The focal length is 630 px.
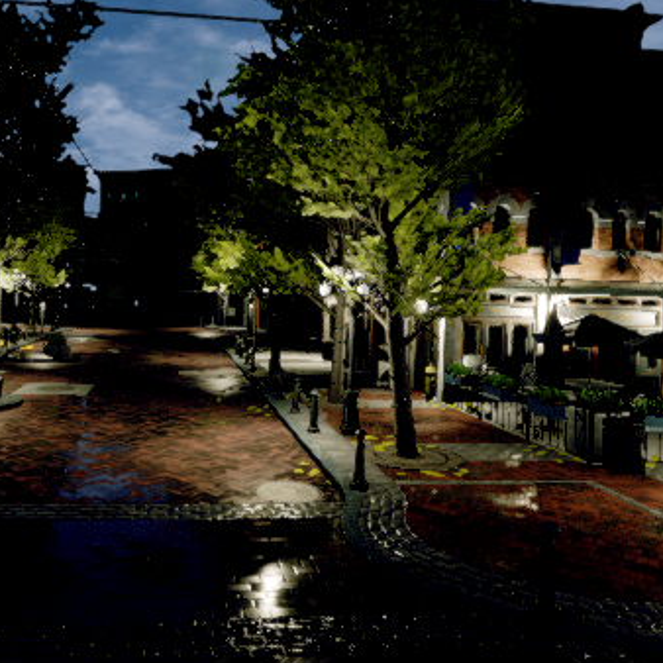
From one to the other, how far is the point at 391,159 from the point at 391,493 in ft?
16.5

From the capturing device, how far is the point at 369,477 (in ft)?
33.5

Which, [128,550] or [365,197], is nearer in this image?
[128,550]

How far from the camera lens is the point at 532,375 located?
1763 centimetres

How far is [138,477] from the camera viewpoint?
32.1 feet

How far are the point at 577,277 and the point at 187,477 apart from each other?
13.2 meters

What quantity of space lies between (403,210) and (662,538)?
6.07 metres

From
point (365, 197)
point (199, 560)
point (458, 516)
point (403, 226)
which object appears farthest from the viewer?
point (403, 226)

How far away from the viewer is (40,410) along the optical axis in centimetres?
1434

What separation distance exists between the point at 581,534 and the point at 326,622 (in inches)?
158

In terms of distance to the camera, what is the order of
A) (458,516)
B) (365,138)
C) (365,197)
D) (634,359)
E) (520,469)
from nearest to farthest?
(458,516)
(365,138)
(365,197)
(520,469)
(634,359)

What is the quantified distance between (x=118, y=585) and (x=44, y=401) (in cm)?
1081

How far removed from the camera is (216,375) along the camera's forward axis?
872 inches

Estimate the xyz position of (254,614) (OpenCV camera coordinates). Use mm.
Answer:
(-756, 2613, 5935)

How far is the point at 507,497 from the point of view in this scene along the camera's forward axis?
32.0 ft

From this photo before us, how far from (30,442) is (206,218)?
11008mm

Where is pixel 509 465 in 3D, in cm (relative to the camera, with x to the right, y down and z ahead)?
(298, 230, 1166)

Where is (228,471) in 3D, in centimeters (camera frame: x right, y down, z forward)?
(-177, 232, 1047)

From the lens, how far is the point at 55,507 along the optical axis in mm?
8194

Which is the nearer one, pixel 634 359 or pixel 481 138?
pixel 481 138

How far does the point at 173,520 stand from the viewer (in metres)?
8.07

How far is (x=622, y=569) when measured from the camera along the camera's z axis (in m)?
7.66

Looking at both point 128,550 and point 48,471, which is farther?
point 48,471
